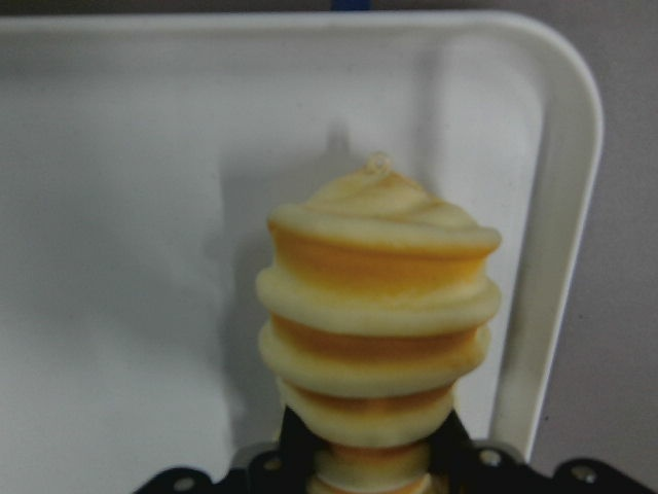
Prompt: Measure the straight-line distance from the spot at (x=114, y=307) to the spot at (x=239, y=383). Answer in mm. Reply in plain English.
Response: roughly 47 millimeters

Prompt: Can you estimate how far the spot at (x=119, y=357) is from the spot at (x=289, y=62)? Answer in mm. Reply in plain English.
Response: About 106 millimeters apart.

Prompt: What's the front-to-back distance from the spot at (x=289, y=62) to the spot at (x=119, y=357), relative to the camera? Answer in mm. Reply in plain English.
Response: Close to 34 millimeters.

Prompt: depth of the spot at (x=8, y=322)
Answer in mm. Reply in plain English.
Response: Approximately 146 millimeters.

